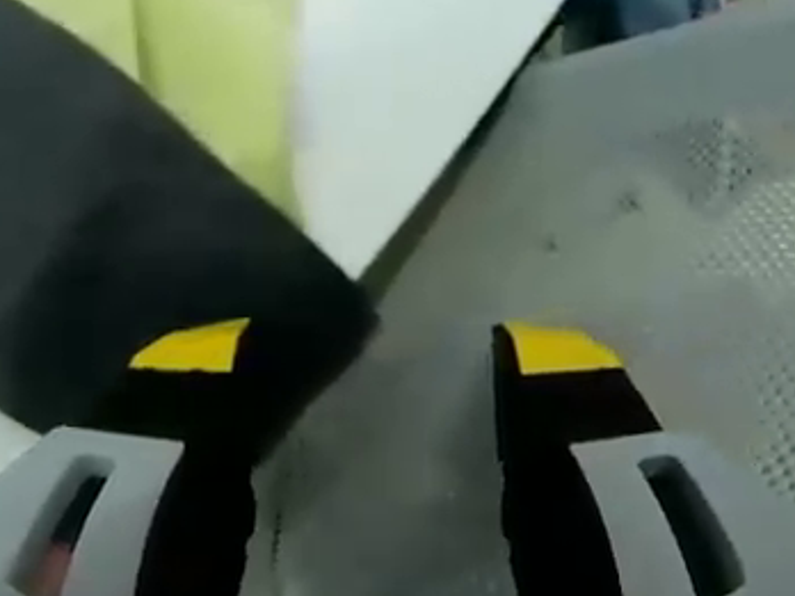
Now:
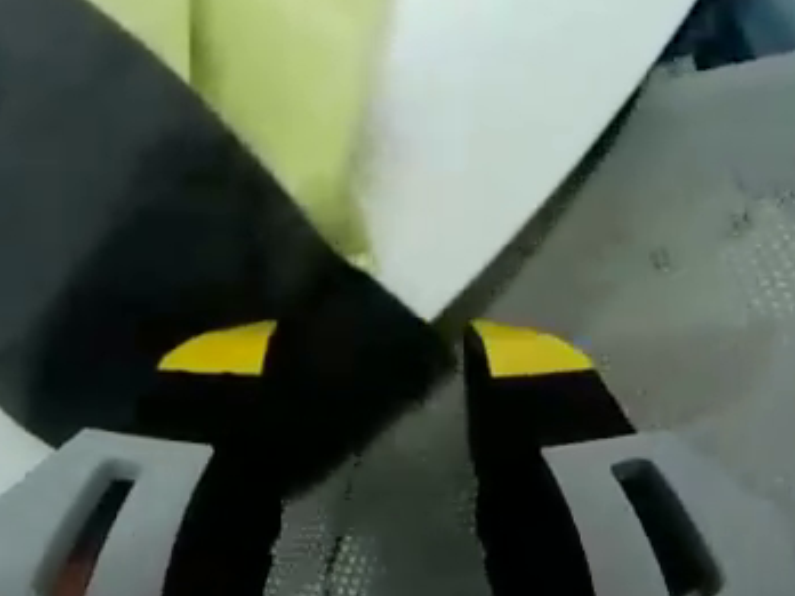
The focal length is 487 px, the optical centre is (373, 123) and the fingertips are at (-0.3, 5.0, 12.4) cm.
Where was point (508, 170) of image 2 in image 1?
[408, 148]
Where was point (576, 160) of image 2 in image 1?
[463, 140]
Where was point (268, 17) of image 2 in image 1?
[200, 20]
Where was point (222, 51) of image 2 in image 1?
[158, 51]
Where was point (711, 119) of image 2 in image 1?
[589, 97]
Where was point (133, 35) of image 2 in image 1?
[80, 38]
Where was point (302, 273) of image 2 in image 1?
[264, 269]
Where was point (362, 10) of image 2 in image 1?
[277, 12]
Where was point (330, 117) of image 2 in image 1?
[261, 110]
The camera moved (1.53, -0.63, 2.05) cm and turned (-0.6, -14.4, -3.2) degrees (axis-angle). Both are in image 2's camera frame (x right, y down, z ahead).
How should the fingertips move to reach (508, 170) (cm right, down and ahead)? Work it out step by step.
Same point in image 1: (408, 148)
Lens distortion: too large to triangulate
Estimated depth ≈ 15.4 cm
Right of the camera = (x − centre x) × depth ÷ focal length = (508 − 373) × 15.4 ÷ 487 = 4.3 cm
Down from the camera = (y − centre y) × depth ÷ focal length = (170 − 123) × 15.4 ÷ 487 = 1.5 cm
Offset = (right, down, depth) − fingertips = (4.3, 1.5, 15.4) − (-0.3, 5.0, 12.4) = (4.6, -3.5, 3.0) cm
Between the fingers? no
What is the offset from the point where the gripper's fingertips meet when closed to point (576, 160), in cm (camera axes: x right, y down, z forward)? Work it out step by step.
Same point in image 1: (463, 140)
Lens distortion: too large to triangulate
Estimated depth ≈ 15.9 cm
Right of the camera ≈ 7.1 cm
Down from the camera ≈ 1.3 cm
Offset = (right, down, depth) − fingertips = (7.1, 1.3, 15.9) − (-0.3, 5.0, 12.4) = (7.4, -3.7, 3.5) cm
Between the fingers? no
